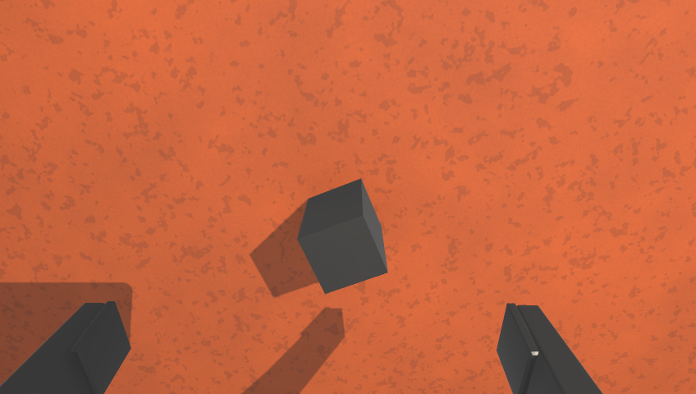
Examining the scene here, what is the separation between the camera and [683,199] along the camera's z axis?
15.6 centimetres

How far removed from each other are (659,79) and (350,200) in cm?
11.2

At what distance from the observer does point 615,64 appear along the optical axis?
0.454ft

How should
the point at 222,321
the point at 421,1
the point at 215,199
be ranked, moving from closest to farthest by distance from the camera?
1. the point at 421,1
2. the point at 215,199
3. the point at 222,321

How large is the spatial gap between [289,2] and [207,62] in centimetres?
3.4

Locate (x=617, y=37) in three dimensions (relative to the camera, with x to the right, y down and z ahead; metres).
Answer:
(0.088, -0.052, 0.135)

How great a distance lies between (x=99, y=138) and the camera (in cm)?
15.0

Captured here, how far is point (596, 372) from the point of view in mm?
187

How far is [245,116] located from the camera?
0.480 ft

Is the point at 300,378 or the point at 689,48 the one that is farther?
the point at 300,378

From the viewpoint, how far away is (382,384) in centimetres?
19.1

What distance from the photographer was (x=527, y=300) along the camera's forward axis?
173 millimetres

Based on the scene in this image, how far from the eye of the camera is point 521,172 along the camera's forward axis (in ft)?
0.501

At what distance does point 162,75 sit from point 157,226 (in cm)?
5.8

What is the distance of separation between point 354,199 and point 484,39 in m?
0.067

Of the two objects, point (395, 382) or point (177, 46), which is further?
point (395, 382)

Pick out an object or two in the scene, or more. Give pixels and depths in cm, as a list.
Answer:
- block (342, 237): 12.6 cm

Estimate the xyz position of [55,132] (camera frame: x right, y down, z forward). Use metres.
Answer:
(-0.105, -0.023, 0.149)
